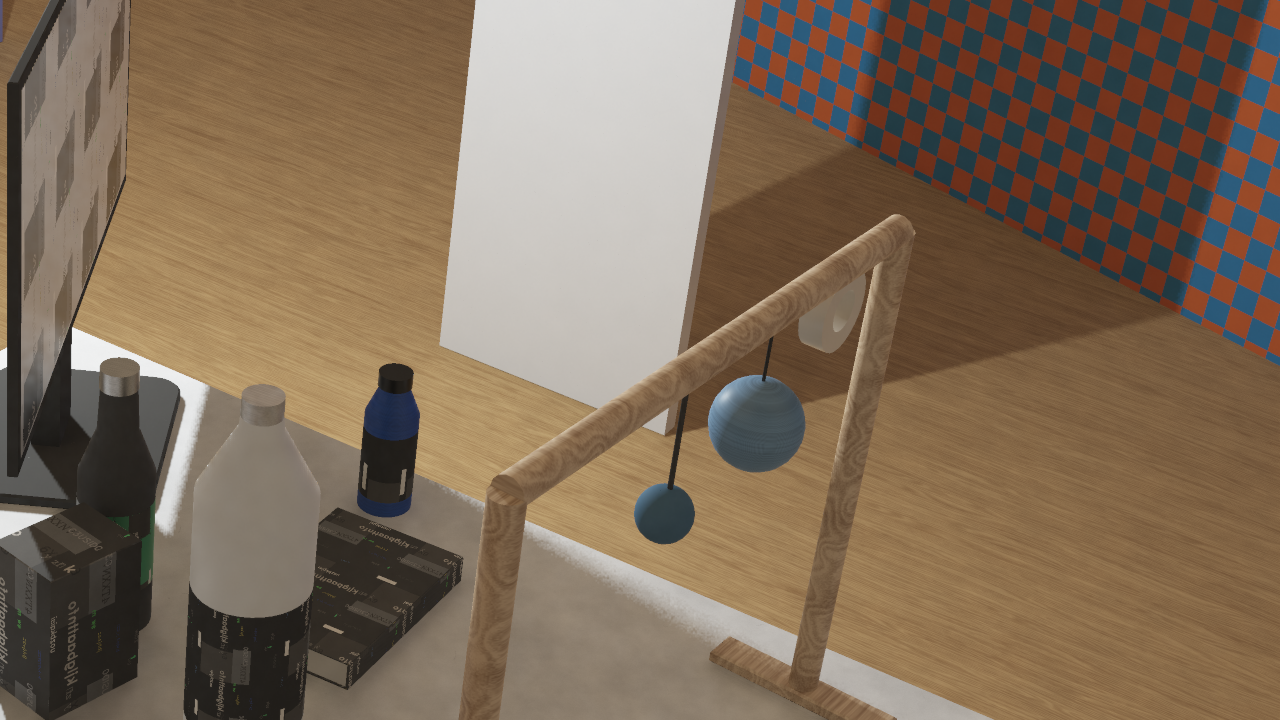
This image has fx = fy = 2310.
Query: which of the bottle seen at (389, 444) and the ball seen at (756, 424) does the camera see from farther away
Reply in plain English.
Result: Of the bottle seen at (389, 444) and the ball seen at (756, 424), the more distant from the viewpoint is the bottle.
Query: Work out how far the spot at pixel (809, 73) is from the camera's viewpoint. Reply in plain English.
Result: The distance from the camera to the spot at pixel (809, 73) is 4.70 metres.
Query: Report the point-to-point distance between the ball seen at (756, 424) and the spot at pixel (162, 718). Reply in plain English.
Result: The straight-line distance between the ball seen at (756, 424) and the spot at pixel (162, 718) is 0.54 metres.
Query: How far apart, point to point, are the spot at pixel (1276, 301) and the bottle seen at (389, 444)? Reply in plain English.
Result: The direct distance between the spot at pixel (1276, 301) and the bottle seen at (389, 444) works out to 2.45 metres.
Query: How much further from the camera does the spot at pixel (1276, 301) appear to be than the spot at pixel (162, 718)? Reply in plain English.
Result: Seen from the camera, the spot at pixel (1276, 301) lies further off than the spot at pixel (162, 718) by about 2.29 metres.
Query: Depth to the spot at pixel (417, 559), please. Reply in plain English.
Result: The camera is separated from the spot at pixel (417, 559) by 1.94 metres.
Query: Report the depth value at the spot at pixel (493, 670). Reply in plain English.
Result: The spot at pixel (493, 670) has a depth from the camera of 1.36 metres.
